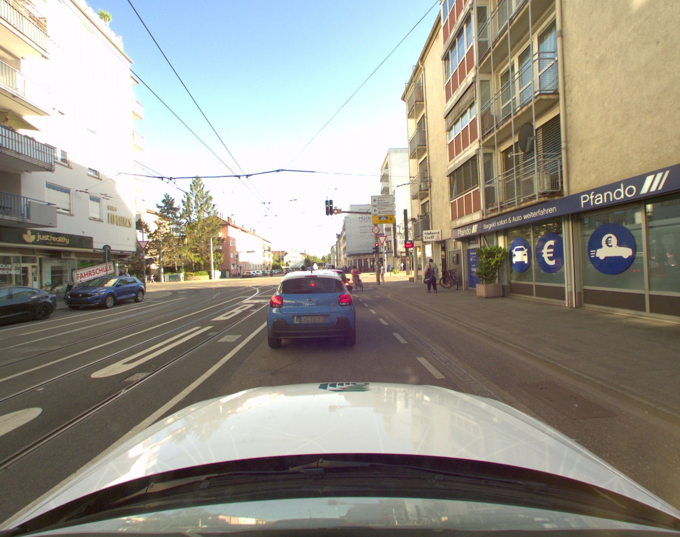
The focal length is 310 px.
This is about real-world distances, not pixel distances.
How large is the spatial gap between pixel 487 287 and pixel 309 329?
822cm

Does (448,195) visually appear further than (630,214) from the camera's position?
Yes

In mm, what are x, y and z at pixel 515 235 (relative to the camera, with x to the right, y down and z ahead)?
(6458, -1199, 11365)

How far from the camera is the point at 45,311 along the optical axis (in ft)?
40.0

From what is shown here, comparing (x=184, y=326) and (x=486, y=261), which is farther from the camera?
(x=486, y=261)

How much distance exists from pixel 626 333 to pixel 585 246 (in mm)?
3461

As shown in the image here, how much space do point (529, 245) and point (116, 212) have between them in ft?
83.1

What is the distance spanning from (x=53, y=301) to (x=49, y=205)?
5928mm

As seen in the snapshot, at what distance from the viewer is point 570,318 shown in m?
6.85

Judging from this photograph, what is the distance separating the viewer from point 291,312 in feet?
18.4

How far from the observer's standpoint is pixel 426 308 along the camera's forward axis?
32.9ft

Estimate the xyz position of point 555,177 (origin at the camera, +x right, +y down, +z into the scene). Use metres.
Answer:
(6.27, -2.60, 8.95)

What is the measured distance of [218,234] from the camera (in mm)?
60643

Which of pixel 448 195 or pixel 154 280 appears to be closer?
pixel 448 195

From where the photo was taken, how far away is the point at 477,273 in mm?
11575

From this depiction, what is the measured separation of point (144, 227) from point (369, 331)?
65.3 metres

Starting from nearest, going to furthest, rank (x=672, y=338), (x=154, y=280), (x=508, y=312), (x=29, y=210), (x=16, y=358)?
(x=672, y=338) < (x=16, y=358) < (x=508, y=312) < (x=29, y=210) < (x=154, y=280)

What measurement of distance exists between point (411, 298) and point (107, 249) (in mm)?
18029

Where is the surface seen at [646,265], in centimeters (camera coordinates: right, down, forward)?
(635, -5, 641)

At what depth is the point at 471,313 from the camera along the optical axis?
8.41 m

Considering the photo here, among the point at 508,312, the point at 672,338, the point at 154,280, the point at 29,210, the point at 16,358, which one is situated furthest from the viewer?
the point at 154,280

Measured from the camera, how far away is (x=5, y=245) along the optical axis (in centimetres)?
1446

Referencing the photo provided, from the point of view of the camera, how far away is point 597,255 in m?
7.59
